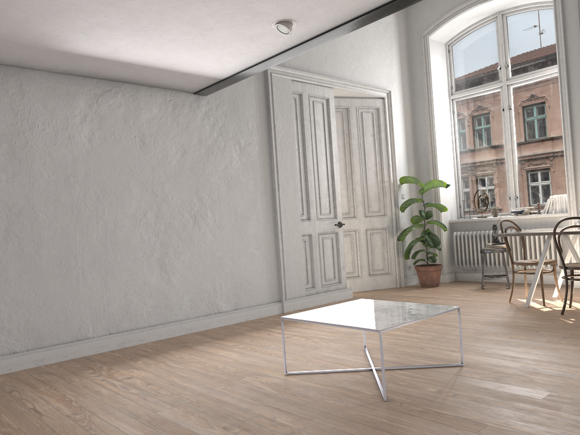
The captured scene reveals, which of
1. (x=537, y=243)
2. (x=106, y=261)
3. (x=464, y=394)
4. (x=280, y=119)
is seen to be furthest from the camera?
(x=537, y=243)

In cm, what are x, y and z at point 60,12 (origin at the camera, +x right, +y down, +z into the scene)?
(-146, -134, 321)

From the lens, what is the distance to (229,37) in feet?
12.5

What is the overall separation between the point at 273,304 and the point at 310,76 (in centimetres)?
290

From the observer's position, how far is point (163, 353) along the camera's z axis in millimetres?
4271

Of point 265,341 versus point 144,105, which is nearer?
point 265,341

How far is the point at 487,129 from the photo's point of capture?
7555mm

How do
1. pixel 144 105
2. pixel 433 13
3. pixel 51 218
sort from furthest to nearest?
pixel 433 13, pixel 144 105, pixel 51 218

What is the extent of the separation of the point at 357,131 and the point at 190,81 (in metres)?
3.11

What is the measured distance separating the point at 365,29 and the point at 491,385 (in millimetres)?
5689

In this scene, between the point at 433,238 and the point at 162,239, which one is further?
the point at 433,238

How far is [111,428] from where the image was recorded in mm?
2651

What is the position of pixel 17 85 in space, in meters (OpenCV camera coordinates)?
(-2.24, -1.12, 4.14)

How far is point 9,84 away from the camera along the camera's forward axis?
4.09m

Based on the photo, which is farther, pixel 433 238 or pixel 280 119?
pixel 433 238

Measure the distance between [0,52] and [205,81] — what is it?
1.73 meters

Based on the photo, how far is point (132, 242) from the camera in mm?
4723

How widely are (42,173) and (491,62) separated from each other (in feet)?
20.8

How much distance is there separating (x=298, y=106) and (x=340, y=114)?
1118 millimetres

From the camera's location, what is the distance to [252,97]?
5.77m

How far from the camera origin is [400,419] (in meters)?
2.51

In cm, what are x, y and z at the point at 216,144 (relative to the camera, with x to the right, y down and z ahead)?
(-79, -83, 541)

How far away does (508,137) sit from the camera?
23.9 feet
